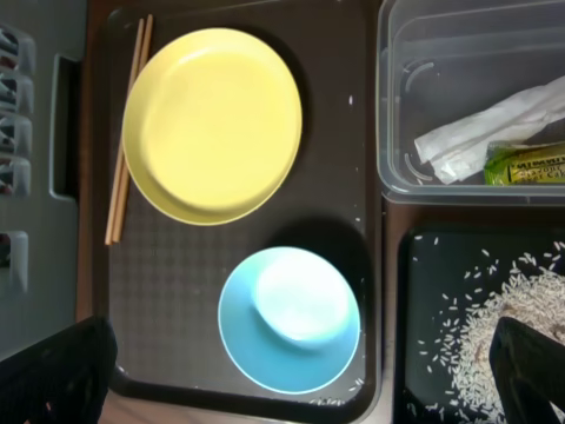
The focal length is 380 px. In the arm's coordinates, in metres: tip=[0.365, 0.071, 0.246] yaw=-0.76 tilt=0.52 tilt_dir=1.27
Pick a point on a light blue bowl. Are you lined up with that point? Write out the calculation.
Light blue bowl: at (292, 369)
Where the gripper would land: (369, 260)
Gap right in the image ≈ -0.064 m
Gap up in the image ≈ -0.095 m
Image right, in the arm's axes = (cos(yaw), sin(yaw)) = (cos(-0.76), sin(-0.76)) = (0.725, -0.689)
Image up, in the arm's axes = (-sin(yaw), cos(yaw)) = (0.689, 0.725)
Move = gap right × image right + gap up × image up = -0.064 × (0.725, -0.689) + (-0.095) × (0.689, 0.725) = (-0.112, -0.025) m
Goal = tip + move = (0.365, 0.071) + (-0.112, -0.025) = (0.253, 0.046) m
Distance to move = √((-0.112)² + (-0.025)²) = 0.115 m
Lined up (within 0.02 m)? 0.115 ≥ 0.02, so no
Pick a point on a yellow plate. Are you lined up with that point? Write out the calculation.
Yellow plate: at (213, 104)
Where the gripper would land: (369, 260)
Gap right in the image ≈ -0.152 m
Gap up in the image ≈ 0.150 m
Image right, in the arm's axes = (cos(yaw), sin(yaw)) = (cos(-0.76), sin(-0.76)) = (0.725, -0.689)
Image up, in the arm's axes = (-sin(yaw), cos(yaw)) = (0.689, 0.725)
Move = gap right × image right + gap up × image up = -0.152 × (0.725, -0.689) + 0.150 × (0.689, 0.725) = (-0.007, 0.213) m
Goal = tip + move = (0.365, 0.071) + (-0.007, 0.213) = (0.358, 0.284) m
Distance to move = √((-0.007)² + 0.213²) = 0.213 m
Lined up (within 0.02 m)? 0.213 ≥ 0.02, so no
